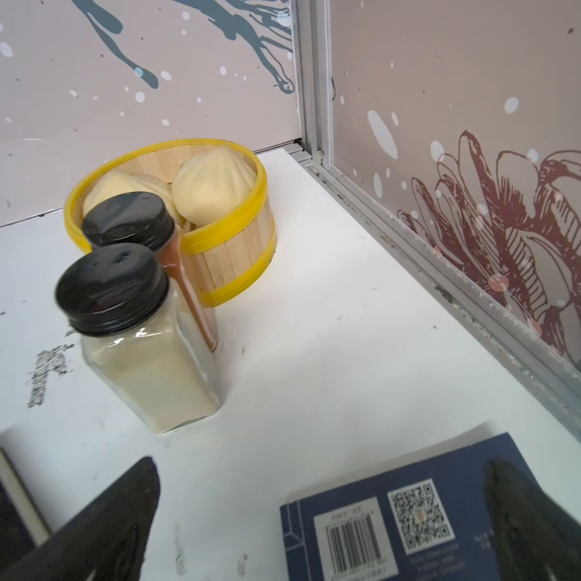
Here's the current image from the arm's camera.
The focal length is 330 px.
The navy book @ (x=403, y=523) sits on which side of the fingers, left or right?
Right
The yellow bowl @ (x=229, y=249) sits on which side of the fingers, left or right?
Left
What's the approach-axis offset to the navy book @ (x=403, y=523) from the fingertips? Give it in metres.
0.032 m
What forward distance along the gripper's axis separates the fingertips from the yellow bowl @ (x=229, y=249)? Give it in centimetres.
17.0 cm
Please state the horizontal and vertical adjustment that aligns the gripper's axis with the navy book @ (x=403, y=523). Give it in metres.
Right 0.039 m / down 0.080 m
